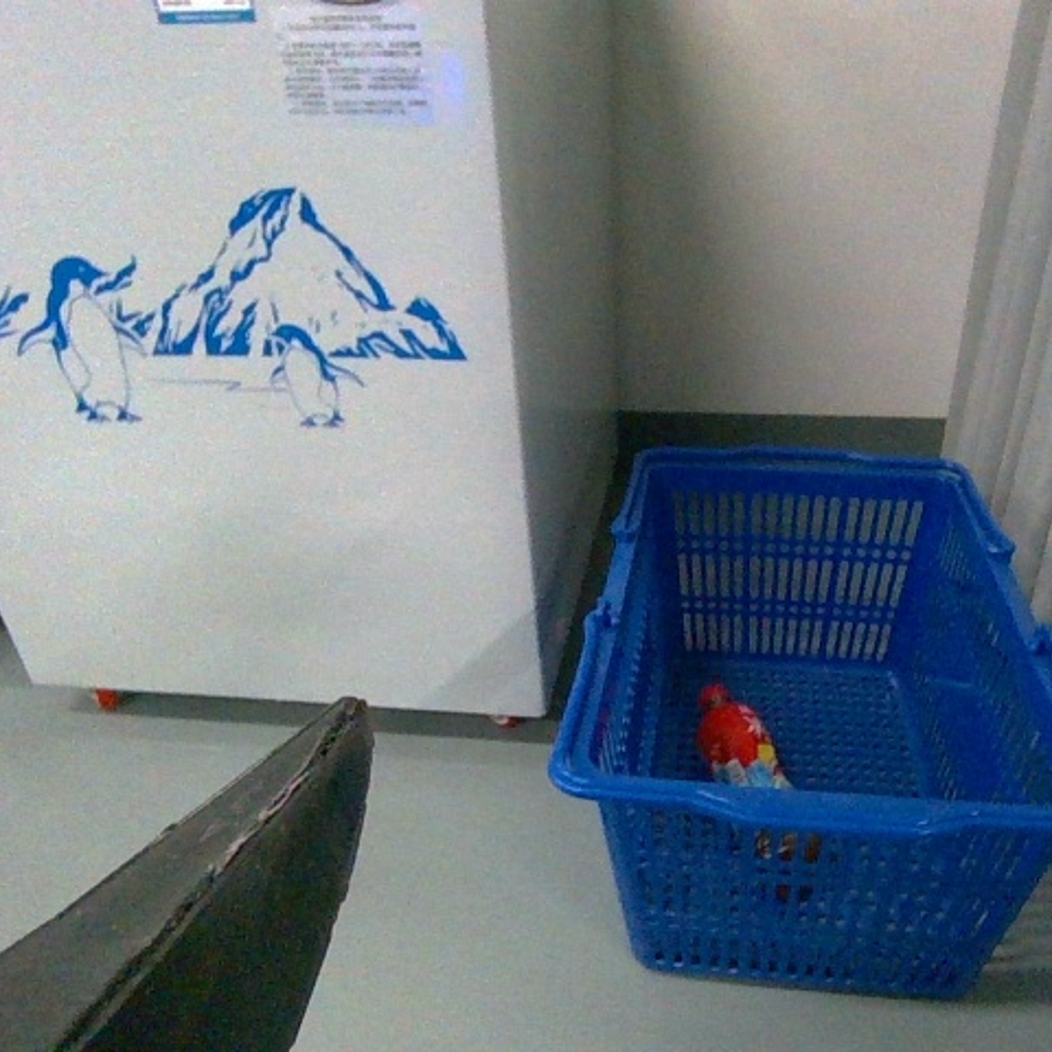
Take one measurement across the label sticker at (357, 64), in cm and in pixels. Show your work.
Real size ~ 8.6 cm
Endpoints: (283, 64), (426, 64)
Size in the image = 426 - 283 = 143 px
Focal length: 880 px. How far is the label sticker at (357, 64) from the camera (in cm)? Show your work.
Distance = focal length * real size / size in the image = 880 * 8.6 / 143 = 52.9 cm
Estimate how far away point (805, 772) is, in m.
0.808
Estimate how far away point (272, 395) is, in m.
0.633
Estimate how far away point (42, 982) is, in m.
0.061
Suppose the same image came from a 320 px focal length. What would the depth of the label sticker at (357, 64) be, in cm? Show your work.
Distance = focal length * real size / size in the image = 320 * 8.6 / 143 = 19.2 cm
